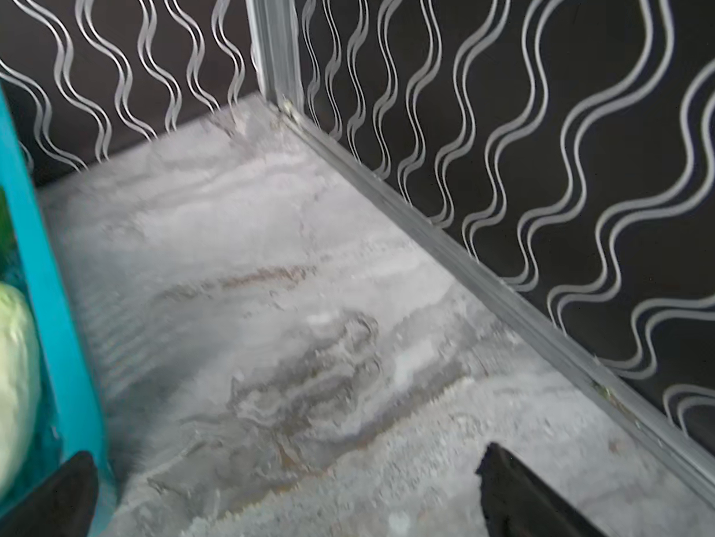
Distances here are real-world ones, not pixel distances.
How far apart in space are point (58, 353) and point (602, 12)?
0.914 feet

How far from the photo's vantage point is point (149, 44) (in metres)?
0.35

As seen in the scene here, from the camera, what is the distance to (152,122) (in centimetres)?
39.9

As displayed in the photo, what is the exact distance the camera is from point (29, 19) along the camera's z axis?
0.28 m

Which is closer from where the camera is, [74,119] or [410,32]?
[410,32]

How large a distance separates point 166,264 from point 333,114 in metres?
0.26

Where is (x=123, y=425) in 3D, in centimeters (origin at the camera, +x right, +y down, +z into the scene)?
(-14.2, 8.9, 21.8)

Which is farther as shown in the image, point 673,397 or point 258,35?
point 258,35

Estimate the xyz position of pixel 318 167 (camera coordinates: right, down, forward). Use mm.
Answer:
(-39, -88, 356)

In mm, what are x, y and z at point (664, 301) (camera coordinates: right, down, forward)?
(170, 17, 256)

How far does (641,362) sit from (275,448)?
24.3 centimetres

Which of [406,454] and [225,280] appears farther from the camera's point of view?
[225,280]

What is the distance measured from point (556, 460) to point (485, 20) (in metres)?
0.24

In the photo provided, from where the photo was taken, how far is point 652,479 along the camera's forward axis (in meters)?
0.23

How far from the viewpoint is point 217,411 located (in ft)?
0.75

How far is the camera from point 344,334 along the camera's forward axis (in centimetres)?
26.2

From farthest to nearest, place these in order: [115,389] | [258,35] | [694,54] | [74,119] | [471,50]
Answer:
[258,35] > [74,119] > [471,50] > [115,389] > [694,54]

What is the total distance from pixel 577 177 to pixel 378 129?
18.7 cm

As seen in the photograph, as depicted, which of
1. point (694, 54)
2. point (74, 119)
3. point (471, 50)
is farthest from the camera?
point (74, 119)

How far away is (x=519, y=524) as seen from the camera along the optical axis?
0.308 ft

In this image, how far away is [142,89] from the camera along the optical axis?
37.2 cm

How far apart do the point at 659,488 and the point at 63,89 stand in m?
0.51

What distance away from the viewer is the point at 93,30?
314 mm
